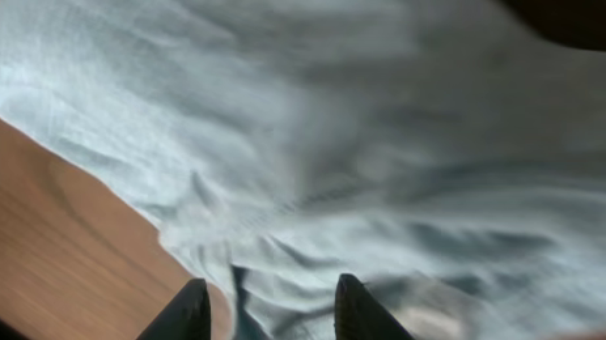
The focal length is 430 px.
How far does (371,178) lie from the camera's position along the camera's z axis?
0.462 ft

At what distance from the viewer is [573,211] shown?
129 millimetres

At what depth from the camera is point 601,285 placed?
0.14 metres

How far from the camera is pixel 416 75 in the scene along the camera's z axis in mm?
130

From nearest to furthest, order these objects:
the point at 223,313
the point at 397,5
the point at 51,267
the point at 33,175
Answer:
the point at 397,5 → the point at 223,313 → the point at 33,175 → the point at 51,267

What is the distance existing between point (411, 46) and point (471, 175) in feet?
0.14

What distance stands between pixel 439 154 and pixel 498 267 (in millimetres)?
44

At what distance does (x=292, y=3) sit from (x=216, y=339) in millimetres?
192

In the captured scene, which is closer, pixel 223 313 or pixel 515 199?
pixel 515 199

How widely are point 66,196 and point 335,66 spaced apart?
0.20m

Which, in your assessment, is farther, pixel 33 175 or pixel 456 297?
pixel 33 175

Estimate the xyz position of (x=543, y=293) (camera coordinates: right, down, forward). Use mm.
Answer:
(80, 41, 149)

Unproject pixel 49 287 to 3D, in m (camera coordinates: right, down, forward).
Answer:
(-0.176, 0.081, 0.283)

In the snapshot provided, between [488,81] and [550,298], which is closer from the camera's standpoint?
[488,81]

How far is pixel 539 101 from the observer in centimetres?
12.7

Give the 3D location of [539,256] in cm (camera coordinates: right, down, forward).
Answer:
(7.4, 2.7, 14.0)

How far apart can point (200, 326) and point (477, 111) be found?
0.325 feet

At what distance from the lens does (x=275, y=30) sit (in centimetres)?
13.3

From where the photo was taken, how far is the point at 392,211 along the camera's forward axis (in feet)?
0.47

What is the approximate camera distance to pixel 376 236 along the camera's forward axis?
14.8 centimetres

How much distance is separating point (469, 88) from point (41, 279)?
0.29m

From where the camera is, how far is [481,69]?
129mm

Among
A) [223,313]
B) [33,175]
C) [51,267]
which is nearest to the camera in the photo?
[223,313]
